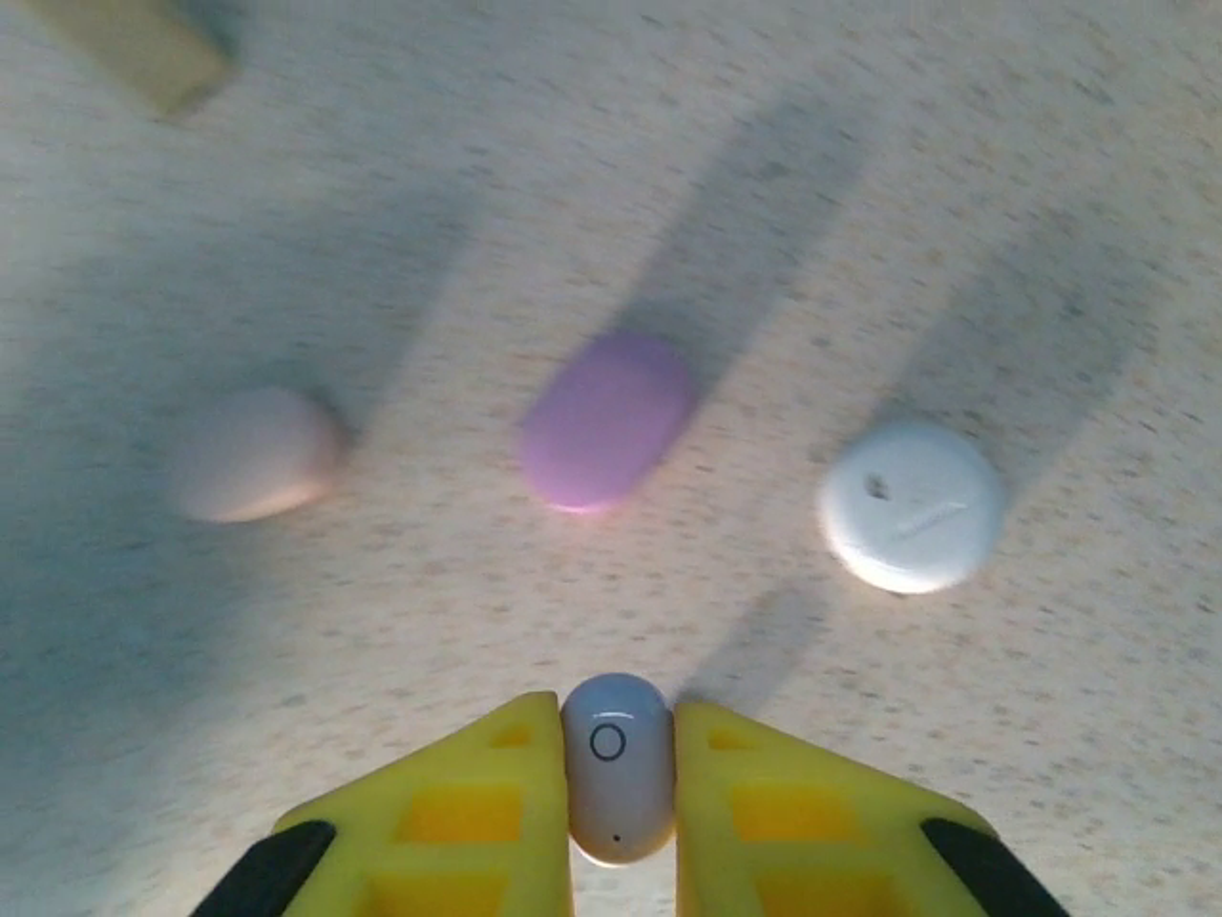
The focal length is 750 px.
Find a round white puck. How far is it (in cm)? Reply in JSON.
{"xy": [913, 505], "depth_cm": 20.5}
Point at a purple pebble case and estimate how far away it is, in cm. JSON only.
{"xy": [608, 421], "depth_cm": 22.3}
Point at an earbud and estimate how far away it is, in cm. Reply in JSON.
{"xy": [615, 765], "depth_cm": 8.5}
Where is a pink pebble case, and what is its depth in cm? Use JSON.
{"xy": [258, 455], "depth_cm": 24.7}
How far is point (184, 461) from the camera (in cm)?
25.3
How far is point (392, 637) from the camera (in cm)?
25.5
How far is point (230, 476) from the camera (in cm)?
24.9
